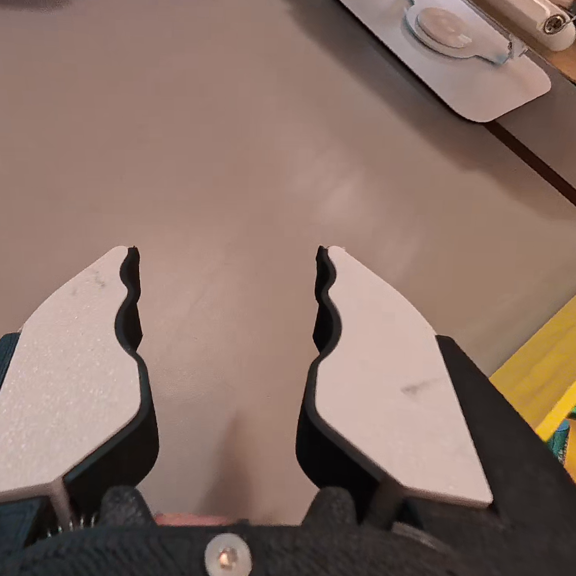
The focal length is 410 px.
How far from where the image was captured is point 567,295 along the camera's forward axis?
13.52 inches

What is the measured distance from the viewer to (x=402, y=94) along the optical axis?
1.288 ft

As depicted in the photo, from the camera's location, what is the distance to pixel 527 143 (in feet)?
1.375

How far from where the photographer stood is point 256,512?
20.0 cm

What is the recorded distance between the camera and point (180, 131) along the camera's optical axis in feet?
0.935

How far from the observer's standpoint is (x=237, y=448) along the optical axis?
209 millimetres

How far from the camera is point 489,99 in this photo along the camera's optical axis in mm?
427

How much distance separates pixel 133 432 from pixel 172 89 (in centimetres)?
30.0

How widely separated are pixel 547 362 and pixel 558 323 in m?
0.080

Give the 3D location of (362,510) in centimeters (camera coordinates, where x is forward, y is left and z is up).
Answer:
(7.3, -1.1, -3.7)

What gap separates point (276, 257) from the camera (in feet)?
0.878

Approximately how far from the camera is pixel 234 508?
0.197 metres

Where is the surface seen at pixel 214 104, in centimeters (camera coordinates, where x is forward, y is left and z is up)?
(30.8, 6.0, 14.4)

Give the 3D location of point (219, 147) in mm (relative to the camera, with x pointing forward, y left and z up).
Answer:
(291, 53, 103)
